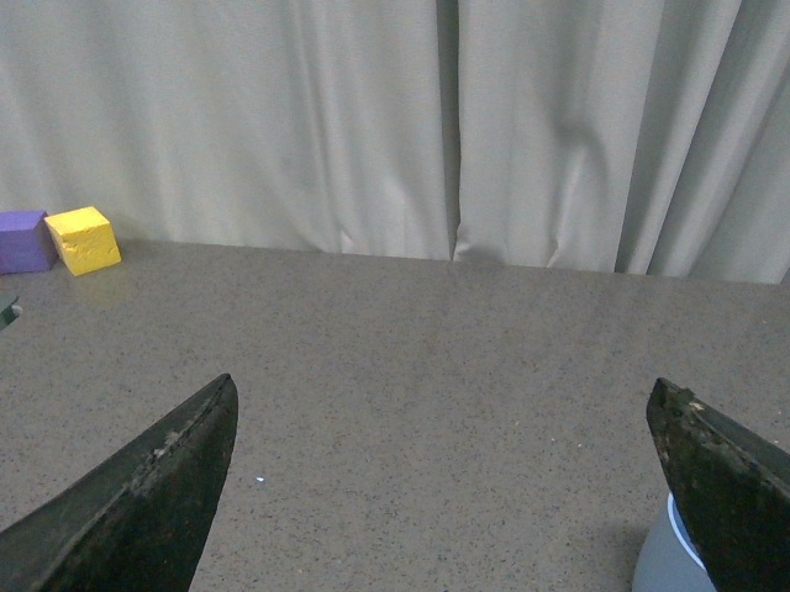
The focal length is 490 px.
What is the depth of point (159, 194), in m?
0.656
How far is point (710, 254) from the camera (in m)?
0.686
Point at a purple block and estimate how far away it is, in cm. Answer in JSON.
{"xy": [25, 238], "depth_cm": 59.1}
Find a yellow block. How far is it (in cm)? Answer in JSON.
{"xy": [83, 238], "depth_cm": 60.0}
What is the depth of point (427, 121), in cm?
58.0
